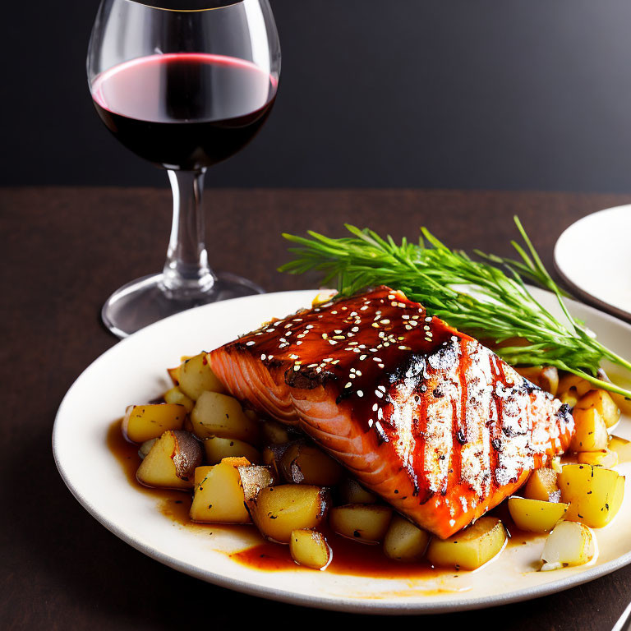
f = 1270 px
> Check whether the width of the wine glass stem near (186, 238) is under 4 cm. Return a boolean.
True
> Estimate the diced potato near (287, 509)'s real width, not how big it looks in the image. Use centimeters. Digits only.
2.8
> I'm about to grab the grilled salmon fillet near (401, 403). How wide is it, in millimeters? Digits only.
68
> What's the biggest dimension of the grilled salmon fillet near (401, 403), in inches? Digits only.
5.0
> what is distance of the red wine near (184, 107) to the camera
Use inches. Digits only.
22.9
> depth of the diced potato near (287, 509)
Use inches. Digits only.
17.9
